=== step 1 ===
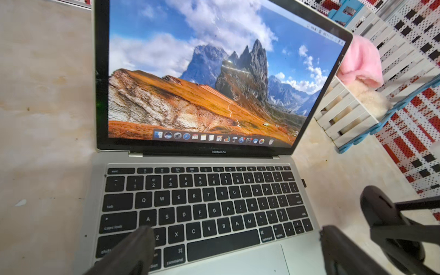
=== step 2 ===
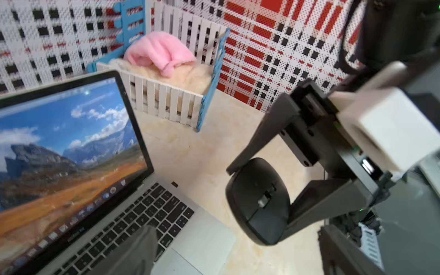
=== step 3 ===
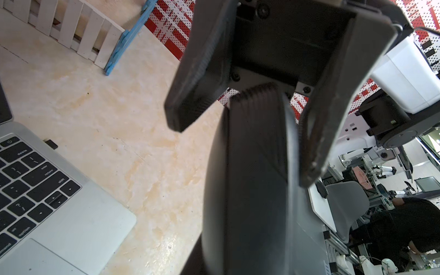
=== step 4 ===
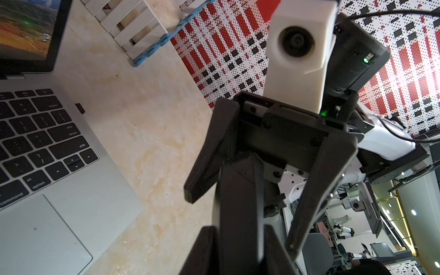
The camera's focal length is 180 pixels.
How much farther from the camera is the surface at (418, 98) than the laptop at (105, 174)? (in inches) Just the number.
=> 12.5
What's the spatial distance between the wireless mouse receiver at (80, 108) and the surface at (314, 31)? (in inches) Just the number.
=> 11.9
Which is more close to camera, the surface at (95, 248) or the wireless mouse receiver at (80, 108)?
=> surface at (95, 248)
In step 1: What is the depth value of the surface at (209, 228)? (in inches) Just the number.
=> 8.8
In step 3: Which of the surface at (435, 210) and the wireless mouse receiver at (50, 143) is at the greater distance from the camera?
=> surface at (435, 210)
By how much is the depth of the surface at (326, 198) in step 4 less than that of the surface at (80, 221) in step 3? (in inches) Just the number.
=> 6.0
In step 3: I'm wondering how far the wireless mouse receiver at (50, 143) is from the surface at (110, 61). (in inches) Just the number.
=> 7.2
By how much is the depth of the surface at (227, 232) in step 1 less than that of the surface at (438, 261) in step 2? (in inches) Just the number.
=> 7.1
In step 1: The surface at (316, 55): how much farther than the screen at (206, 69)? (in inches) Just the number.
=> 1.3
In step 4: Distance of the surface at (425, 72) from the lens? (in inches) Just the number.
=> 21.6
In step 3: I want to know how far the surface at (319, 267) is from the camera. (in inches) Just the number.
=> 23.7
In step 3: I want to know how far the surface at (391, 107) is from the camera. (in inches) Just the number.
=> 12.5
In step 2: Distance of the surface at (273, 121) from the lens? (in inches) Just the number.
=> 5.9
